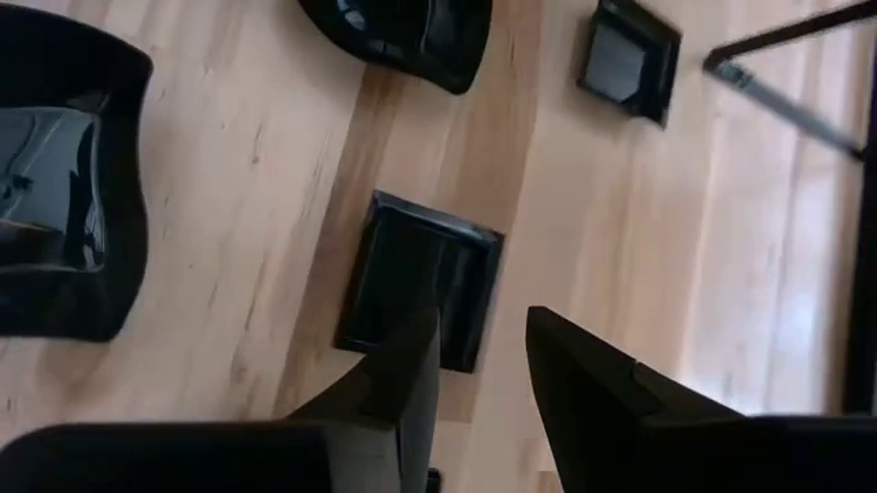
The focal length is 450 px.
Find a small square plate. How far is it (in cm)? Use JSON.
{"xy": [417, 280], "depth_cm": 19.2}
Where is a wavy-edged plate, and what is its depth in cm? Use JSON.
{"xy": [62, 192], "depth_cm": 13.8}
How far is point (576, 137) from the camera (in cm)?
23.6
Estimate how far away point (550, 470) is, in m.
0.222
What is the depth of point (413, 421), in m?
0.067
